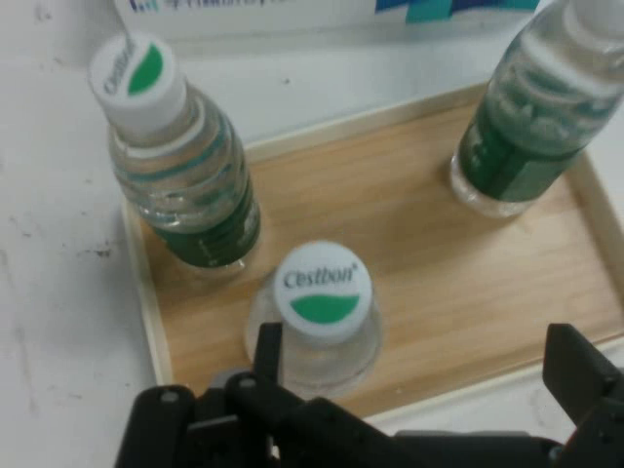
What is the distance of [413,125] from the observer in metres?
0.396

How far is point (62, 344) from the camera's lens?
1.163 ft

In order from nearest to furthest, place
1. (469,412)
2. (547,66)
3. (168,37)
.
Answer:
1. (547,66)
2. (469,412)
3. (168,37)

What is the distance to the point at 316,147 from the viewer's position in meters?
0.392

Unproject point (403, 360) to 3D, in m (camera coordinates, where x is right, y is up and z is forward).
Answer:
(0.053, -0.075, 0.349)

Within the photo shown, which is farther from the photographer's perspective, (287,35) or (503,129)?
(287,35)

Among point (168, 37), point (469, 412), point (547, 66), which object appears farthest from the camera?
point (168, 37)

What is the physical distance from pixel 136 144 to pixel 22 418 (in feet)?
0.671

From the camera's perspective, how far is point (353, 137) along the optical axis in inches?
15.52

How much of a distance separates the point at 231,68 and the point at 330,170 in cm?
10.3

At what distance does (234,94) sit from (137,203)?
16.4cm

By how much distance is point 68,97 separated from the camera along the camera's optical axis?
40.6 cm

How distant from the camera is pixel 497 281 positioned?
0.363 meters

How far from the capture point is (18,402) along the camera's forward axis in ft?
1.128

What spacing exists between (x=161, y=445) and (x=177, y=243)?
0.203 m

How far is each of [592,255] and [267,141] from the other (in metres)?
0.216

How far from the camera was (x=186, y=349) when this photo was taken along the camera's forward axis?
1.152 feet

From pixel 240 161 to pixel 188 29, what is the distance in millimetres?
188

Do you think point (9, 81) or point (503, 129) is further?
point (9, 81)

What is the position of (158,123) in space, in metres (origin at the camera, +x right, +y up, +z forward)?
(-0.057, 0.041, 0.218)

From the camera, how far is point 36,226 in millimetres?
378

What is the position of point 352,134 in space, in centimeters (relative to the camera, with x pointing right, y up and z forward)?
(2.7, 6.7, 39.6)

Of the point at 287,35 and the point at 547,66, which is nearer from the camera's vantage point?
the point at 547,66
